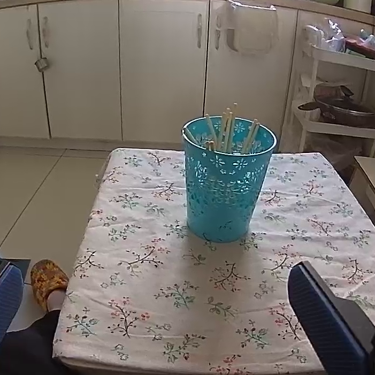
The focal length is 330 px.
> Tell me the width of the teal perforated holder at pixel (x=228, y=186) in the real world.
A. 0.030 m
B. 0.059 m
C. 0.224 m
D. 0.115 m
D. 0.115 m
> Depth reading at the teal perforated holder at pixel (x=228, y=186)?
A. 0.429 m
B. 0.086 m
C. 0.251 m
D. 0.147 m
A. 0.429 m
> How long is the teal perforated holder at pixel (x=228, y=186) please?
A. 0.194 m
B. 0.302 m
A. 0.194 m
